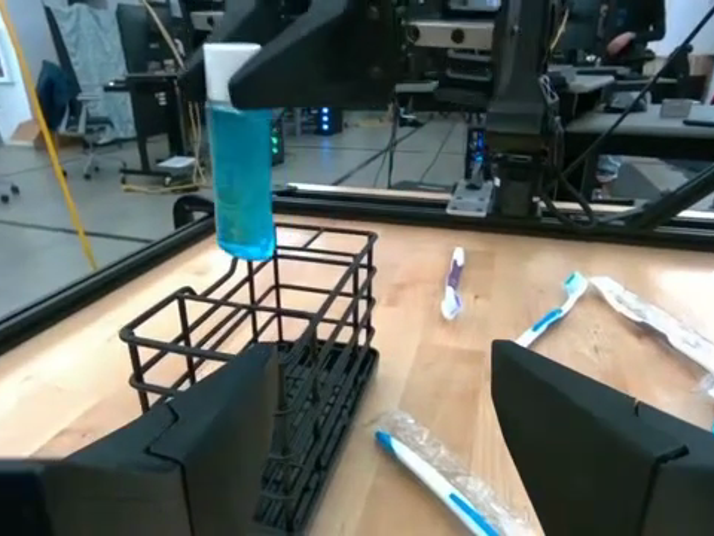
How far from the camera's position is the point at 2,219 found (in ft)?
11.71

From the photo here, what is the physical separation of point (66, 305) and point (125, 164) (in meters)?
4.71

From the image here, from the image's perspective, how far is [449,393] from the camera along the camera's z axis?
317mm

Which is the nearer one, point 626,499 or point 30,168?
point 626,499

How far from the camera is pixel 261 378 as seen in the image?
0.289 feet

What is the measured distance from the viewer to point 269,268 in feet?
1.68

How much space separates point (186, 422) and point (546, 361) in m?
0.07

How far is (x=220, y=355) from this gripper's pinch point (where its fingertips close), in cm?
9.2

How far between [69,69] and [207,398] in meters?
5.83

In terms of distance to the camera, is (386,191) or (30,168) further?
(30,168)

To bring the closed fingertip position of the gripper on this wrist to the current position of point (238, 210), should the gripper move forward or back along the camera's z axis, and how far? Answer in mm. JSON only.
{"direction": "forward", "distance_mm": 100}

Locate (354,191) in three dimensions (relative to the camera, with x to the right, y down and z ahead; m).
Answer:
(-0.005, -0.119, 0.756)

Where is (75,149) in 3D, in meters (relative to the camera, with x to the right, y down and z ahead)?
(-3.103, -1.300, 5.137)

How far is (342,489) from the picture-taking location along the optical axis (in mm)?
244

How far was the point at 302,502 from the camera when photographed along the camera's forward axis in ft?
0.72

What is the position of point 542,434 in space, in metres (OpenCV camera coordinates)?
(0.032, 0.029, 0.084)

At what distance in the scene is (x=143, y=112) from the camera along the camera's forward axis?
13.771 feet

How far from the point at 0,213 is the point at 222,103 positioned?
445.3 cm

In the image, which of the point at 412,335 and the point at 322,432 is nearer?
the point at 322,432

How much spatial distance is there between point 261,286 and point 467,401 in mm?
238

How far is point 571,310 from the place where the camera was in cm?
42.6

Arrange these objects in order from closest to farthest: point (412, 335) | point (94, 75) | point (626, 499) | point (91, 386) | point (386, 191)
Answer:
point (626, 499) < point (91, 386) < point (412, 335) < point (386, 191) < point (94, 75)

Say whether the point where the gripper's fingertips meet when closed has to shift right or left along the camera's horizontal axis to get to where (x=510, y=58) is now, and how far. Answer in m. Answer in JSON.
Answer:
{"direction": "right", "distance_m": 0.058}

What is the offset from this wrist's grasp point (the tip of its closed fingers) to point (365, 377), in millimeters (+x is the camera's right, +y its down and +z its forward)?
(0, 51, 203)

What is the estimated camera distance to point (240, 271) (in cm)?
50.0

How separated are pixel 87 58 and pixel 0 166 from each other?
4.623ft

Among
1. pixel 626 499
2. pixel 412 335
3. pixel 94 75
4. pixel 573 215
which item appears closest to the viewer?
pixel 626 499
